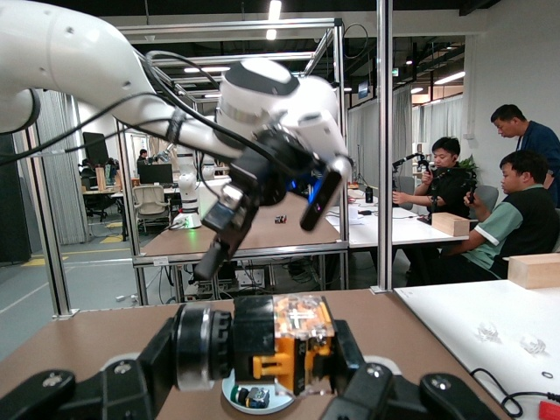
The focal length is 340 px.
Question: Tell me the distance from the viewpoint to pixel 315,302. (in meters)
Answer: About 0.152 m.

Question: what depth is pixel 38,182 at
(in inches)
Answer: I'd say 41.6 in.

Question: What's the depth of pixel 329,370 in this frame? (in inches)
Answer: 5.2 in, roughly.

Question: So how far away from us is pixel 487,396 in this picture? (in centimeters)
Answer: Around 69.9 cm.

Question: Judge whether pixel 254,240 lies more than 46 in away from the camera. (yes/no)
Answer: Yes

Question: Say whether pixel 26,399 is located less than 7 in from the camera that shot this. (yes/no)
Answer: Yes

